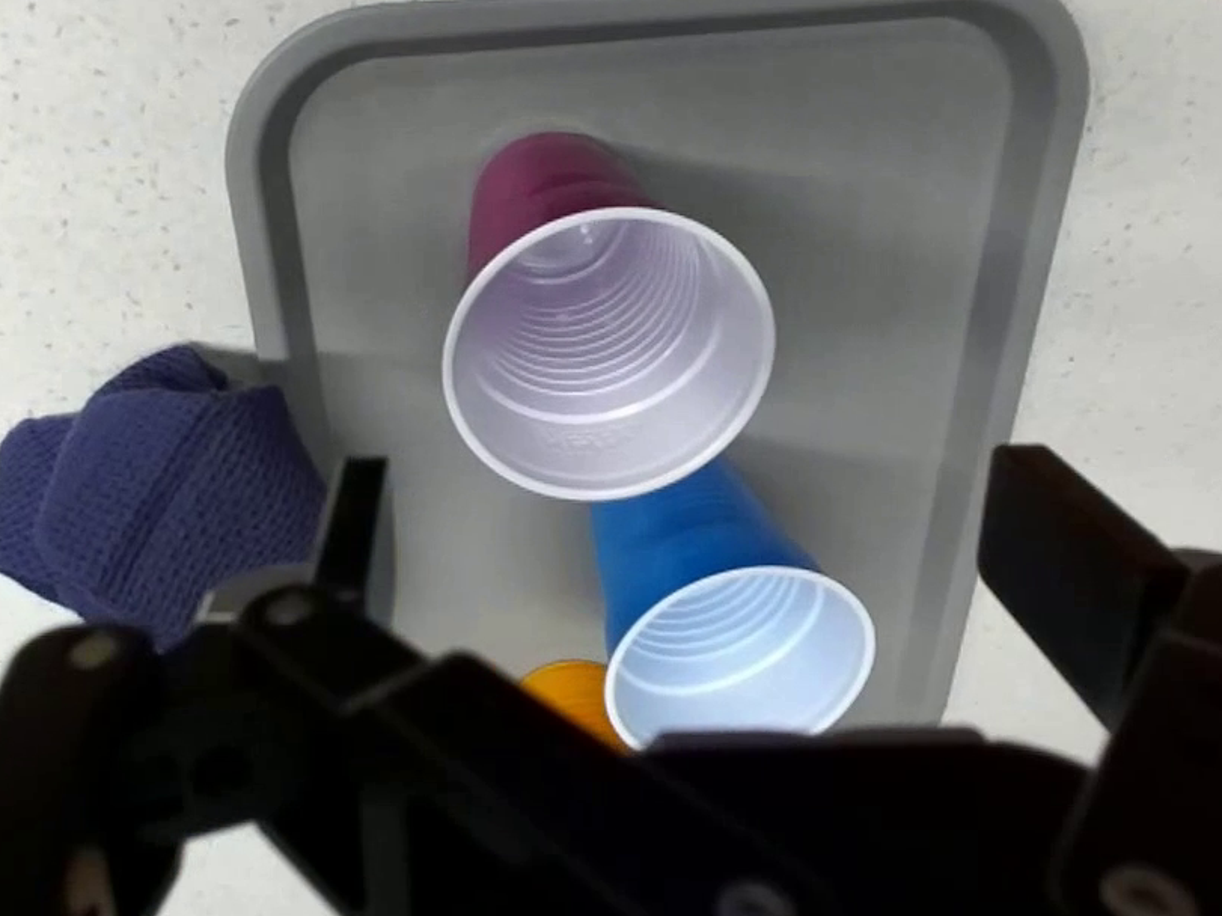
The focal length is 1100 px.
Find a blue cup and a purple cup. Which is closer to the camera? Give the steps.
Blue cup: pixel (696, 541), depth ~ 37.1 cm
Purple cup: pixel (549, 181), depth ~ 33.3 cm
Depths: 33.3 < 37.1
Closer to the camera: purple cup
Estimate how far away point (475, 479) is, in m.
0.468
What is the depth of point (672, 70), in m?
0.386
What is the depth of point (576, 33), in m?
0.369
